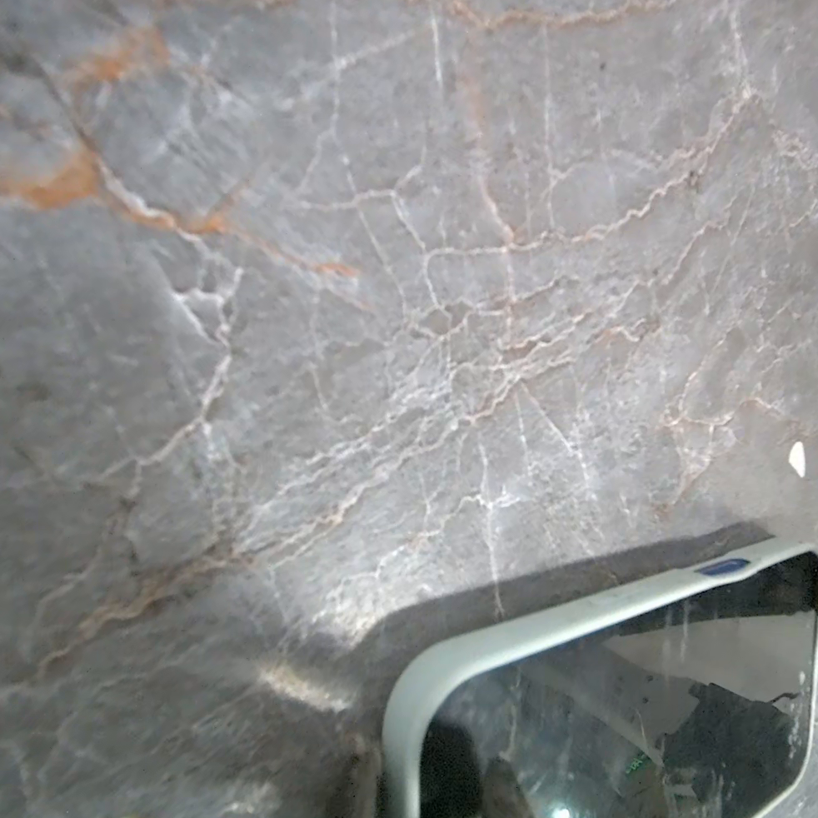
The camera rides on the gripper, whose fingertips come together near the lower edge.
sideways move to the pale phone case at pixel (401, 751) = left 4 millimetres
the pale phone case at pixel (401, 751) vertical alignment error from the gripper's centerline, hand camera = up 7 millimetres
